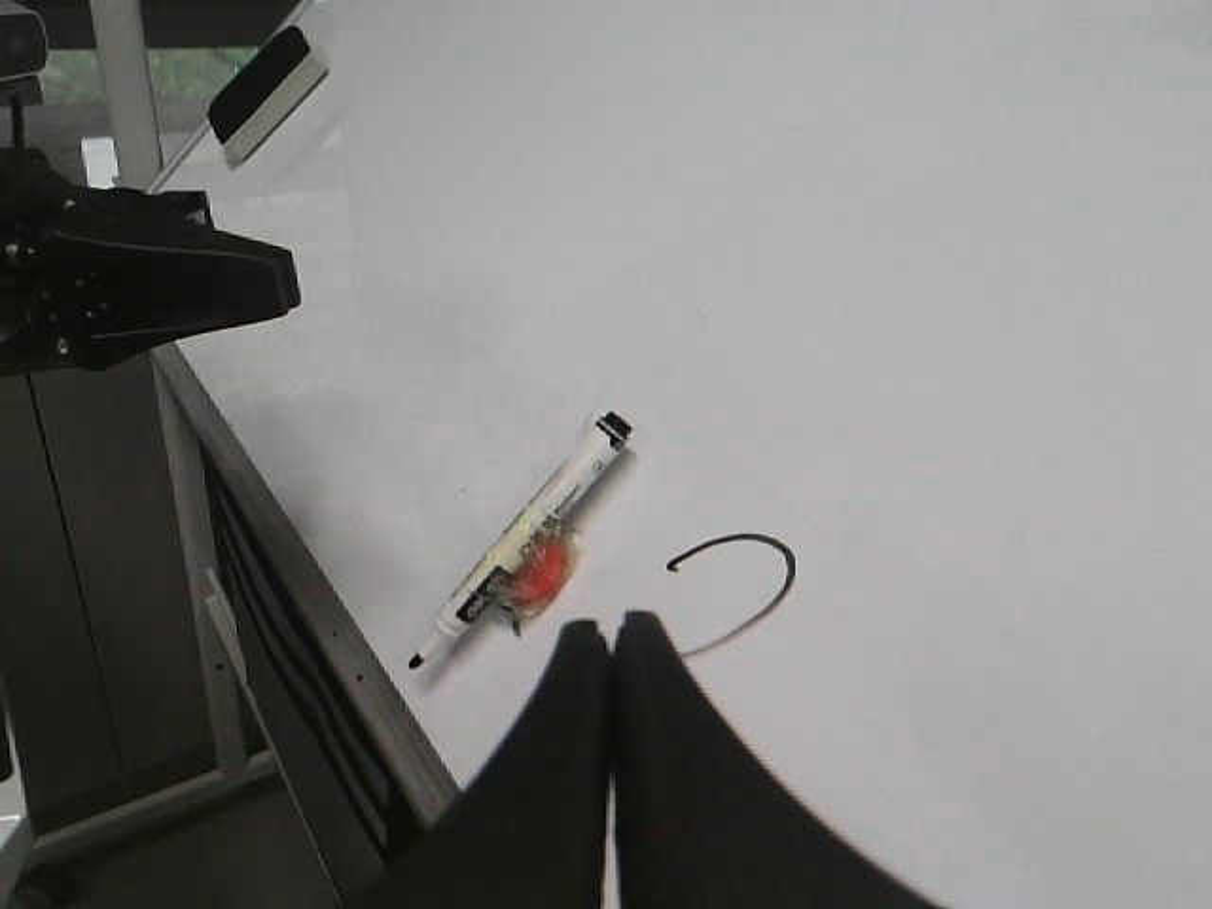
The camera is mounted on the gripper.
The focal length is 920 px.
Query: Looking at this picture, how long is the board eraser at [279, 76]?
Result: roughly 0.106 metres
Query: Work out how far the board eraser at [279, 76] is from the camera's viewpoint.
Result: roughly 0.746 metres
